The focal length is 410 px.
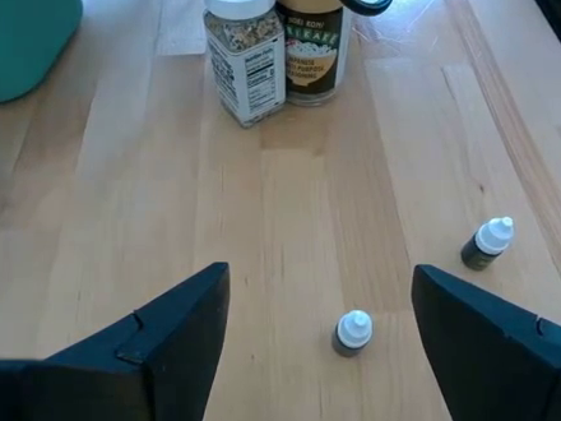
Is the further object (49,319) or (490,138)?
(490,138)

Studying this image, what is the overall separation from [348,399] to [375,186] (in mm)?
145

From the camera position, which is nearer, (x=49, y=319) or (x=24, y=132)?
(x=49, y=319)

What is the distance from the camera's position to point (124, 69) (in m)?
0.365

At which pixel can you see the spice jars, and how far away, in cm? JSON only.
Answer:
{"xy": [241, 46], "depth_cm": 26.4}

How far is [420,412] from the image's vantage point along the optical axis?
0.738ft

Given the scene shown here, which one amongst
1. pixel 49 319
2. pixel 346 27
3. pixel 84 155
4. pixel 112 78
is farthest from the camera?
pixel 112 78

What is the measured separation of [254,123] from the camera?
328 mm

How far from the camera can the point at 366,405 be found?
0.228 m

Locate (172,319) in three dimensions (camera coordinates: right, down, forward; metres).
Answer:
(-0.019, 0.019, 0.072)

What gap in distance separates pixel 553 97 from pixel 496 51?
6.7 centimetres

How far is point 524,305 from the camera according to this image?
254 mm

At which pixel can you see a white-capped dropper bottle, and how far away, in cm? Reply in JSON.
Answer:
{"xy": [352, 331], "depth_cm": 21.2}

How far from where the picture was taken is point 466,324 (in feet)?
0.260

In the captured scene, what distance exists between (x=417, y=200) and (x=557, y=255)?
9.7 centimetres

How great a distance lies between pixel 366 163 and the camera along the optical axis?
0.310 m

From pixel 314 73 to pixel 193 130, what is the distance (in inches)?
4.12

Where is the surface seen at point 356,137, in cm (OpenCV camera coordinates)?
(5.9, -5.7, 32.3)

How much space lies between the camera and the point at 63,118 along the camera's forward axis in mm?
338
